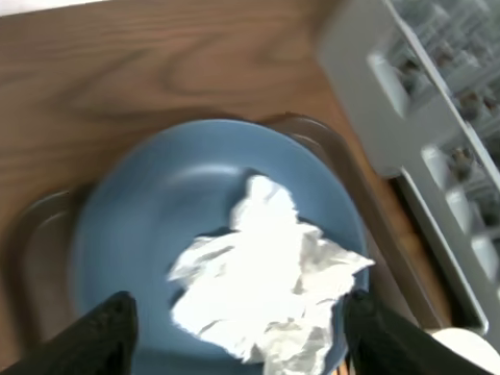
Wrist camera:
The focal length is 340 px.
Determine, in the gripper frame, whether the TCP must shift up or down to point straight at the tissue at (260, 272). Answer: To aim directly at the tissue at (260, 272), the end effector must shift, in its own frame, down.
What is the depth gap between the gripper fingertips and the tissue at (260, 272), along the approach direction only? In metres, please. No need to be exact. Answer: The tissue at (260, 272) lies ahead of the gripper tips, along the gripper axis, by 0.12 m.
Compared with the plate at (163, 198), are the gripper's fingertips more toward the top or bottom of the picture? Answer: The gripper's fingertips are closer to the bottom edge than the plate at (163, 198).
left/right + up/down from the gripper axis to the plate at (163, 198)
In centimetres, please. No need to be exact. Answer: To line the gripper up with the plate at (163, 198) in its own frame, it should move 6 cm to the left and 5 cm down.
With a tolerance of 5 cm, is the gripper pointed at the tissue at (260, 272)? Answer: no
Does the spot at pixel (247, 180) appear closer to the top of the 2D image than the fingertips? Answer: Yes.
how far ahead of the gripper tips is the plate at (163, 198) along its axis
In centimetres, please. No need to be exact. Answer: Along the tool axis, the plate at (163, 198) sits beyond the tool tip by 17 cm.
